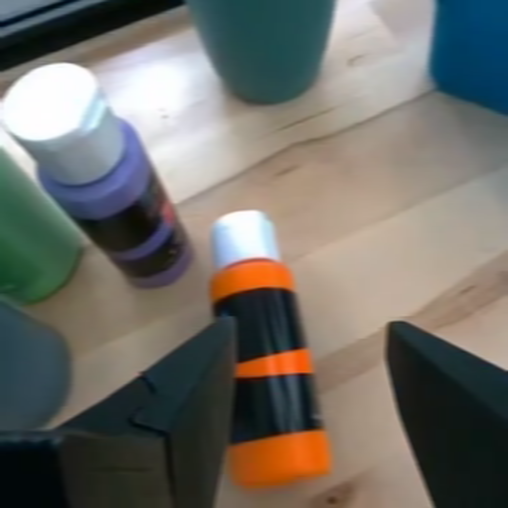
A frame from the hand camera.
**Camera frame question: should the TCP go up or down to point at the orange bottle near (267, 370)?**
down

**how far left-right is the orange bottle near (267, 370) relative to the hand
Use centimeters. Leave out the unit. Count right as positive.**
-1.1

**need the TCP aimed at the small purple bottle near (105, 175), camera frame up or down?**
up

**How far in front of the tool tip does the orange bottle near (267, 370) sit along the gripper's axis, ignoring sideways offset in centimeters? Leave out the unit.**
3.4

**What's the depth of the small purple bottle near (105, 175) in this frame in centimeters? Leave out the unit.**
13.4

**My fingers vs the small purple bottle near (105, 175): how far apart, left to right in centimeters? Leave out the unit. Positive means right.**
-5.9

